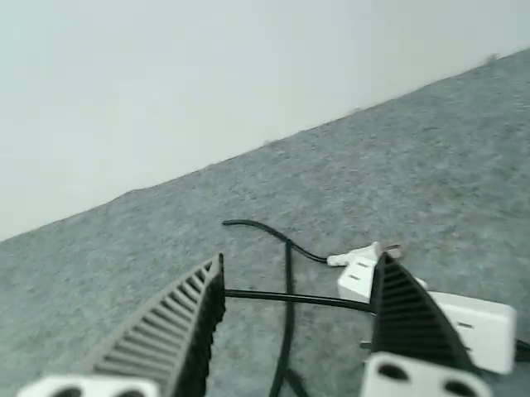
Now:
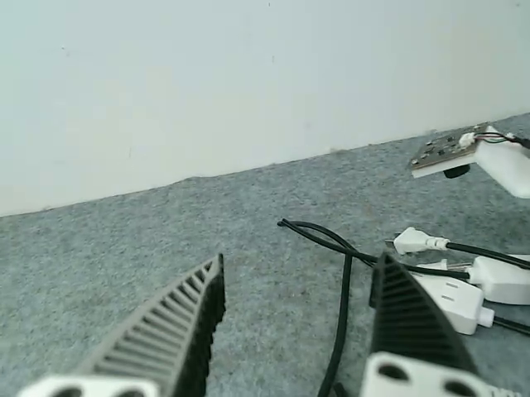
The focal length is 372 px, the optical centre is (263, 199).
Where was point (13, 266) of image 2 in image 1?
out of view
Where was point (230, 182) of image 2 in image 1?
[171, 189]
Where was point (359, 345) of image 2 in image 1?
[308, 328]
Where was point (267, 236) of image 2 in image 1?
[212, 238]
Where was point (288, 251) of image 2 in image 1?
[233, 248]
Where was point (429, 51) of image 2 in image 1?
[340, 34]
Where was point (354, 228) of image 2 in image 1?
[293, 216]
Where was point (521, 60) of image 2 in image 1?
[426, 31]
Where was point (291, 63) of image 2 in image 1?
[210, 62]
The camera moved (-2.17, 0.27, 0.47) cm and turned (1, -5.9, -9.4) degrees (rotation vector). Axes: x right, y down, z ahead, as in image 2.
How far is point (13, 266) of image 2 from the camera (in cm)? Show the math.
Match in image 1: out of view, so can't triangulate
Depth ~ 39.4 cm
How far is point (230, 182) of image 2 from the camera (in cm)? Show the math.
Match in image 1: (171, 189)
Lens distortion: small
With the camera's turn undone = (171, 189) rotated by (-1, 5.9, 9.4) degrees = (213, 184)
Disparity in x = 213 - 230 = -17 px
Pixels from centre = 213 - 263 = -50 px
Depth = (focal length * move right - pixels from centre * move ahead) / disparity = (372 * (-2.17) - (-50) * 0.47) / (-17) = (-807.24 - (-23.5)) / (-17) = -783.74 / (-17) = 46.1 cm
